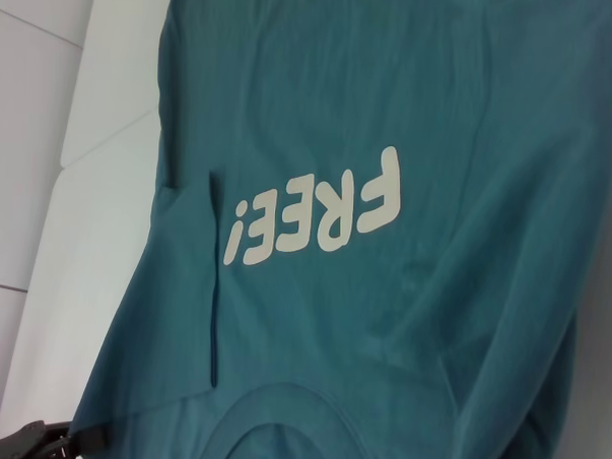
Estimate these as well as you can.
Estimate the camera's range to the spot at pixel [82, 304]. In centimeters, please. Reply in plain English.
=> Looking through the camera, the spot at pixel [82, 304] is about 67.5 cm away.
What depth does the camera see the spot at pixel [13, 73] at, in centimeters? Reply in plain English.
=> From the lens, the spot at pixel [13, 73] is about 91.3 cm away.
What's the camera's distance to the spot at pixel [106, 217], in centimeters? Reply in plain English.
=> From where the picture was taken, the spot at pixel [106, 217] is about 69.2 cm away.
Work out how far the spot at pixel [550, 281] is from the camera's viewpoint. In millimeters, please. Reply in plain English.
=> Measured from the camera, the spot at pixel [550, 281] is 251 mm away.
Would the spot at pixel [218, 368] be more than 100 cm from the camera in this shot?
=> No.
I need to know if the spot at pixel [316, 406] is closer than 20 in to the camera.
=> Yes.
